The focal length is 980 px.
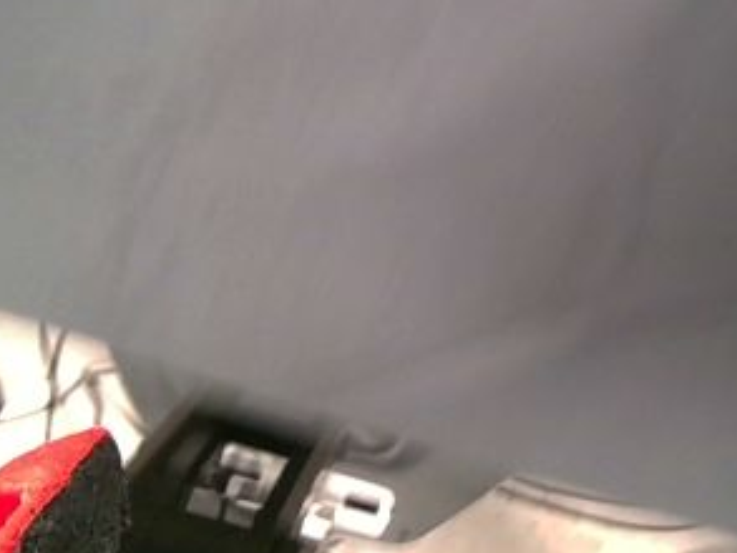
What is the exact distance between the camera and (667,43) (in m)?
0.191

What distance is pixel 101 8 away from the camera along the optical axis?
216 millimetres

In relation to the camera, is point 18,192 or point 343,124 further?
point 18,192

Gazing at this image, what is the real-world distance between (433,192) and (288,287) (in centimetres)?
4.6

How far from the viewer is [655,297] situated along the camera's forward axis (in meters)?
0.221

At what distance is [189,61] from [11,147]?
5.2 centimetres

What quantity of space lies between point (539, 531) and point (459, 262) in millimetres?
1369

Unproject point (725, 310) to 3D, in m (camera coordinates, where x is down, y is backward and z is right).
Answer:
(0.008, -0.218, 0.083)

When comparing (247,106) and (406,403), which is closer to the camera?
(247,106)

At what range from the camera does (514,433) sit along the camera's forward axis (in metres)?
0.250

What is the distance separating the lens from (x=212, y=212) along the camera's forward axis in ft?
0.773

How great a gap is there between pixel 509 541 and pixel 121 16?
1433 mm

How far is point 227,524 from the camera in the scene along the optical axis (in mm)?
578

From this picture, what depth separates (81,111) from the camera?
230mm

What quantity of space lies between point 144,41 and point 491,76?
7.6cm

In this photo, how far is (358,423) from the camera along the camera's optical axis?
25.9 centimetres

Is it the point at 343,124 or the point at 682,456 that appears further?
the point at 682,456

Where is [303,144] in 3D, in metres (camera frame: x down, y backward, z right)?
(-0.030, -0.222, -0.014)

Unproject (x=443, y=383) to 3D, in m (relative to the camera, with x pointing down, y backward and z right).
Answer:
(0.027, -0.247, 0.020)

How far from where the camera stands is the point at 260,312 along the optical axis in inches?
9.73

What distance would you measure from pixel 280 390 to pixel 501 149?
90 mm
